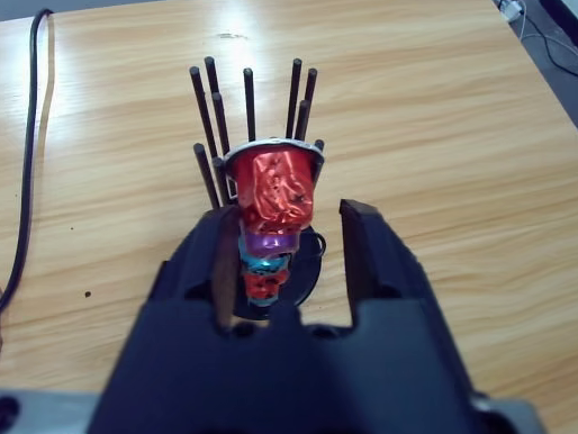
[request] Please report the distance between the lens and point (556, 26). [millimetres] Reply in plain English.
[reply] In this image, the depth of point (556, 26) is roughly 1670 millimetres.
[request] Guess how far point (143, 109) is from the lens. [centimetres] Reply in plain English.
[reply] Point (143, 109) is at a depth of 35.8 centimetres.
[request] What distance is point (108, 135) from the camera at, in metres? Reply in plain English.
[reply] Point (108, 135) is at a depth of 0.342 metres.
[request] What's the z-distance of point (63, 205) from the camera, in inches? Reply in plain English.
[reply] From the viewpoint of this photo, point (63, 205) is 12.2 inches away.
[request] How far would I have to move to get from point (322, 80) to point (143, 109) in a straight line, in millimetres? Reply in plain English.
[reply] In the real scene, point (322, 80) and point (143, 109) are separated by 204 millimetres, point to point.
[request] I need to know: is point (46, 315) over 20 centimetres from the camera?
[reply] Yes
